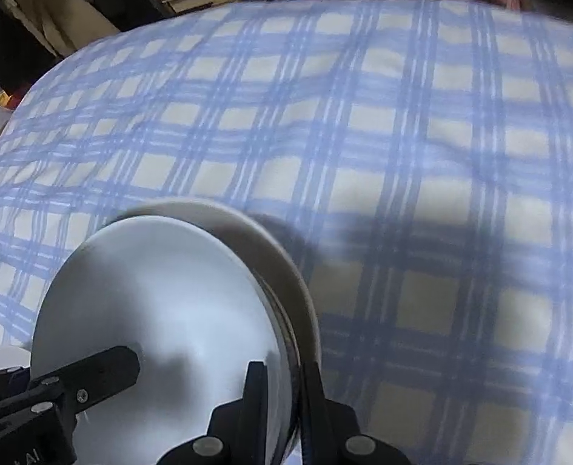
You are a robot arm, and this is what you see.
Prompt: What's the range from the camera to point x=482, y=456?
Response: ~13.5 cm

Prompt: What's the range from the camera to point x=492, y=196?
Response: ~18.4 cm

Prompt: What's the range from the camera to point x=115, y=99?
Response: ~33.7 cm

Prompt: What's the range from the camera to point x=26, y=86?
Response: ~89.2 cm

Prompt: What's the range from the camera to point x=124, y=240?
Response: ~12.8 cm

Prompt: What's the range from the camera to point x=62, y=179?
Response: ~30.8 cm

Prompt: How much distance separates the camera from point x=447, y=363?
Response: ~15.9 cm

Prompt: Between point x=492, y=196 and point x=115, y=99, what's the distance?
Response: ~34.4 cm

